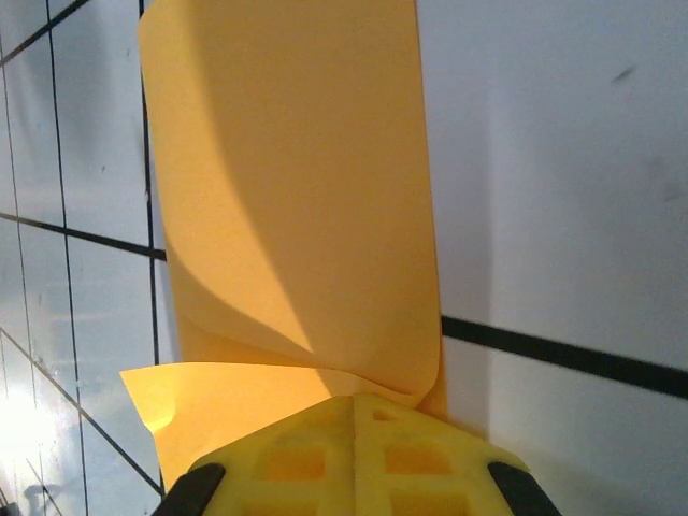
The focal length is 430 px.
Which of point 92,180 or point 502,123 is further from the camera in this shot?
point 92,180

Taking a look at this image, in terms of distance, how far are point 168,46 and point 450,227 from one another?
0.347 feet

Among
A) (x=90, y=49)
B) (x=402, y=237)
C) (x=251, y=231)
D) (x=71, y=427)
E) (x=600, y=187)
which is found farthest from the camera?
(x=71, y=427)

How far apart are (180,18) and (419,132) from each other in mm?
88

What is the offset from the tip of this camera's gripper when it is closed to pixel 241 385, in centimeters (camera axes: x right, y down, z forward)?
(-3.1, 0.1, 2.9)

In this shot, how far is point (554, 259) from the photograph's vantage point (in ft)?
0.214

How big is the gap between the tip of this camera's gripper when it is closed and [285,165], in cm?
6.0

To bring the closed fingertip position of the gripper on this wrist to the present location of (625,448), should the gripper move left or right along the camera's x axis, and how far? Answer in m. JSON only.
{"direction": "right", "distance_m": 0.039}

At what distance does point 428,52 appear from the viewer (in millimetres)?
75

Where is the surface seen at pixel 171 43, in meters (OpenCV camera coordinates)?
(-0.051, -0.065, 0.125)

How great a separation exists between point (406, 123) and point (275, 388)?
0.074 metres

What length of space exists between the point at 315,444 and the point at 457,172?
0.052 metres

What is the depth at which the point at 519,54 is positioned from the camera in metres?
0.065

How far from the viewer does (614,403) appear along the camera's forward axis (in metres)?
0.062

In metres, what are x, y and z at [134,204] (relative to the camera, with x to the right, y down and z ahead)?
(-0.080, -0.022, 0.162)

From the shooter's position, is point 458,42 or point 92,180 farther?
point 92,180

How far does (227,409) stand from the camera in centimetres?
12.7

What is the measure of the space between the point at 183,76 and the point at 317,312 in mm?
81

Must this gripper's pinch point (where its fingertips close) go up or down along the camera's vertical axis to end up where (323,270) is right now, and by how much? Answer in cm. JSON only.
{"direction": "up", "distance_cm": 3.3}

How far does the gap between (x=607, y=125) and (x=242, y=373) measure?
0.340ft

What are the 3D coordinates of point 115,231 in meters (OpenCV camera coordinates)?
(-0.095, -0.013, 0.176)

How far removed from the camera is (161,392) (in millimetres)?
144

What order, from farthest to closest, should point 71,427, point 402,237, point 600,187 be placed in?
point 71,427, point 402,237, point 600,187

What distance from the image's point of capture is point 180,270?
0.140 meters

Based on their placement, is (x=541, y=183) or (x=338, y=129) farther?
(x=338, y=129)

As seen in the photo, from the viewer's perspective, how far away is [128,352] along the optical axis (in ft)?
0.594

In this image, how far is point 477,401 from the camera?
0.250 feet
